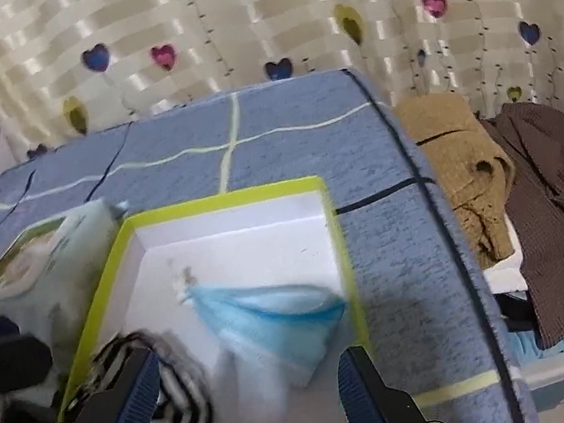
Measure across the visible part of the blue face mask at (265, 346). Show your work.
Physical size ≈ 6.9 cm
Edges: (265, 287), (266, 420)
Apparent size = √((266 - 265)² + (420 - 287)²) = 133 px
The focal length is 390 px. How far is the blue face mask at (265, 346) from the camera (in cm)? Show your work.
Distance = focal length · physical size / apparent size = 390 · 6.9 / 133 = 20.2 cm
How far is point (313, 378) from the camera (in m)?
0.192
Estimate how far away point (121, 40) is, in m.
0.527
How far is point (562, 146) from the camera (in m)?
0.543
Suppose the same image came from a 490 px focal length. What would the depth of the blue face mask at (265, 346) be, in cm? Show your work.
Distance = focal length · physical size / apparent size = 490 · 6.9 / 133 = 25.4 cm
